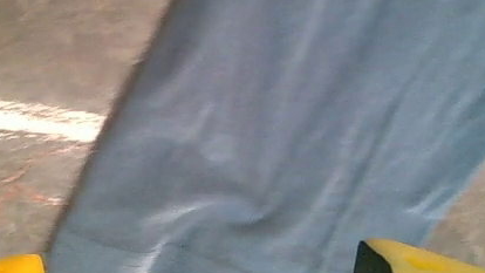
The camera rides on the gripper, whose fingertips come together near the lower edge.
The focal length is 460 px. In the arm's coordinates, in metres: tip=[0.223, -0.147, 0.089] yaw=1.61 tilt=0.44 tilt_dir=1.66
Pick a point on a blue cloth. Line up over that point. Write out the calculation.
Blue cloth: at (370, 15)
Where the gripper would land: (102, 109)
Gap right in the picture ≈ 0.114 m
Gap up in the picture ≈ 0.019 m
Picture right, in the arm's axes = (cos(yaw), sin(yaw)) = (cos(1.61), sin(1.61)) = (-0.039, 0.999)
Picture up, in the arm's axes = (-sin(yaw), cos(yaw)) = (-0.999, -0.039)
Move = gap right * picture right + gap up * picture up = 0.114 * (-0.039, 0.999) + 0.019 * (-0.999, -0.039) = (-0.023, 0.113) m
Target = tip + move = (0.223, -0.147) + (-0.023, 0.113) = (0.200, -0.034) m
Distance to move = sqrt((-0.023)^2 + 0.113^2) = 0.115 m
Lined up to begin with (within 0.02 m)? 0.115 >= 0.02, so no
